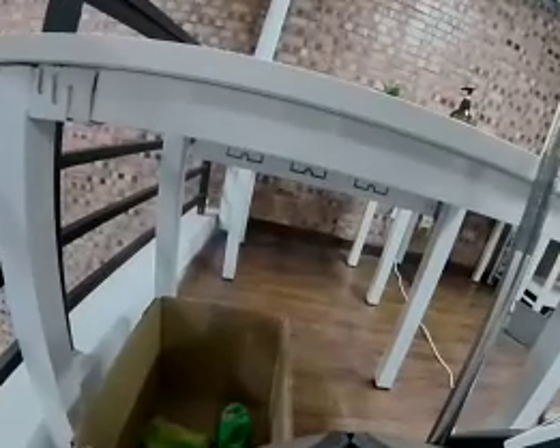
Depth of the box seen at (116,382) from the viewer, in m? Leave out the unit. -> 0.50
How much farther than the spot at (146,348) is the spot at (318,378) from the camera, in m? Leave out the unit. -> 0.30
Compute the norm of the vector from the box seen at (116,382) to the spot at (350,71). In m, please. Leave out the unit. -> 2.30
Along the viewing direction, how far away is the spot at (395,172), in m? Leave out the unit. -> 0.26
What is the Euclidean distance between the spot at (449,41) and the spot at (398,52), in m? Leave out the unit. -> 0.39
Would you say the spot at (449,41) sits under 2.8 m away from the camera? Yes or no? -> Yes.
